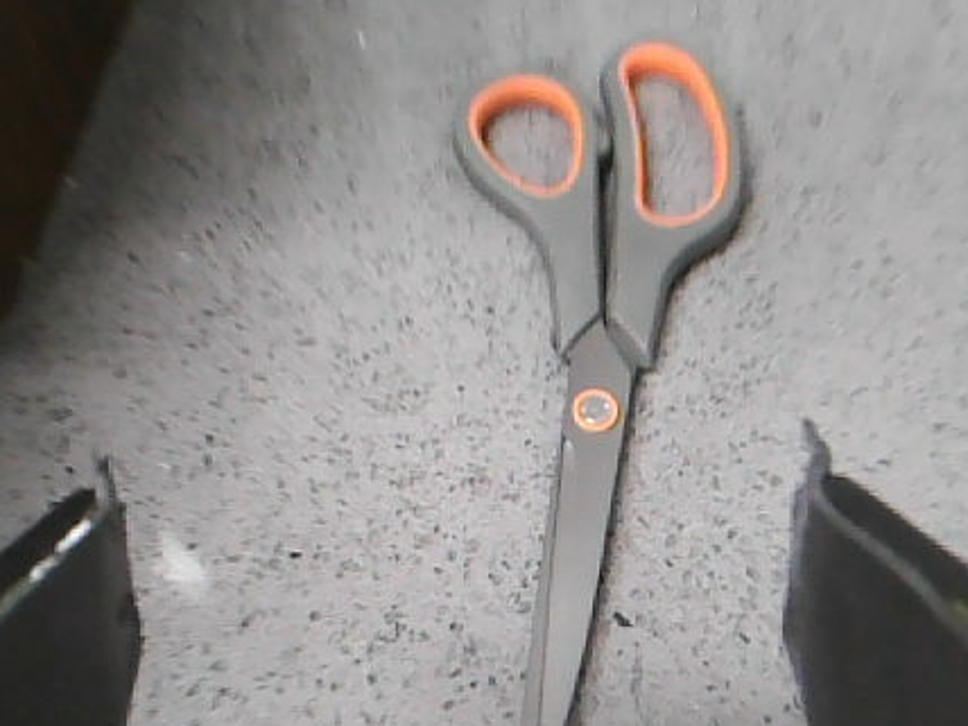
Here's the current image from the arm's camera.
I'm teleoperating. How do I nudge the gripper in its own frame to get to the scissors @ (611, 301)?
Right by 0.038m; down by 0.033m; forward by 0.150m.
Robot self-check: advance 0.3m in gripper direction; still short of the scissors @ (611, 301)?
No.
